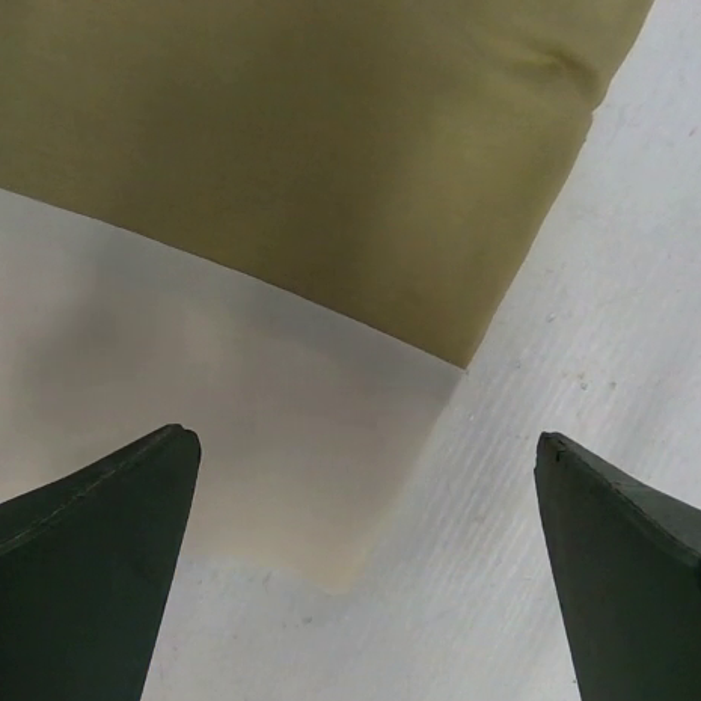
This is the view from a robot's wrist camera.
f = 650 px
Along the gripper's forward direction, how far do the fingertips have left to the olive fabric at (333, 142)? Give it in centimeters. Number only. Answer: 5.8
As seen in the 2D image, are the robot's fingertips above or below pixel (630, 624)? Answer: above
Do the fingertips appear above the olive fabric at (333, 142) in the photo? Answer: no
